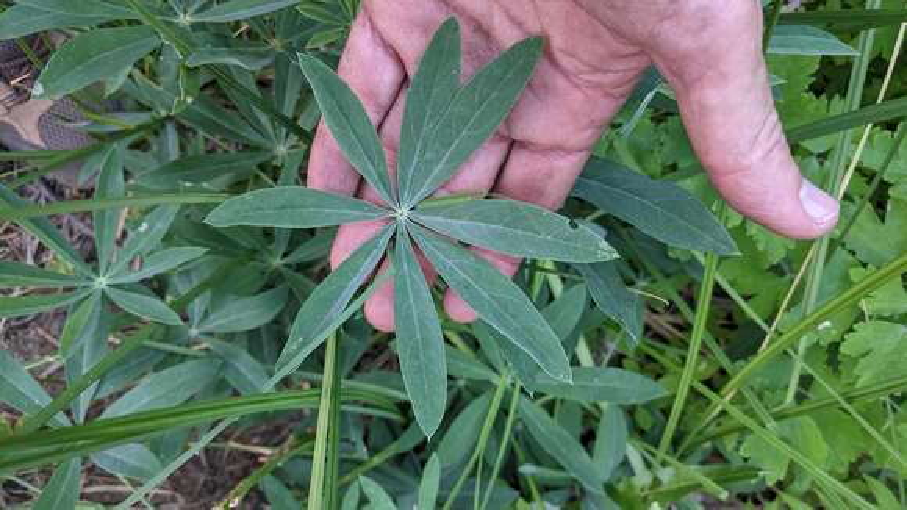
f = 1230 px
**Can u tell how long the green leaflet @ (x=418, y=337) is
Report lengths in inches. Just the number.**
2.9

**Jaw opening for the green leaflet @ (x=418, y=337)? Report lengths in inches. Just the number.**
0.6

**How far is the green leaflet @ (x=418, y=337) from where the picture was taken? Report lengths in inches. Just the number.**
16.7

